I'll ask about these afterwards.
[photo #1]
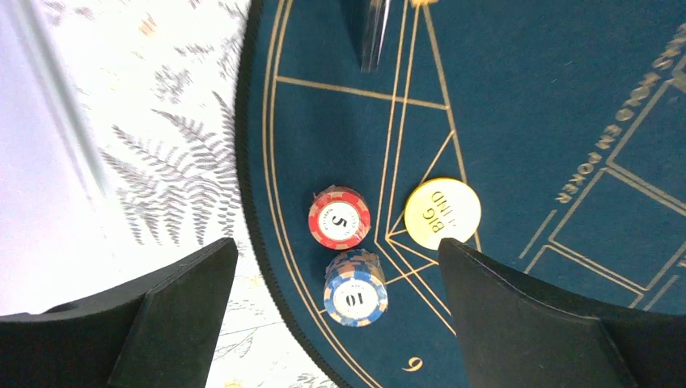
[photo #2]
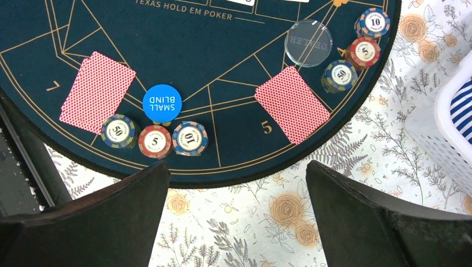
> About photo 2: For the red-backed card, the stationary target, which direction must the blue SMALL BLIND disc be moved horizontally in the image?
Right.
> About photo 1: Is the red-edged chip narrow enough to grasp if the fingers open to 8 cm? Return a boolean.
True
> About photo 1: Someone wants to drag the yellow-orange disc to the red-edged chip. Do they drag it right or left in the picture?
Left.
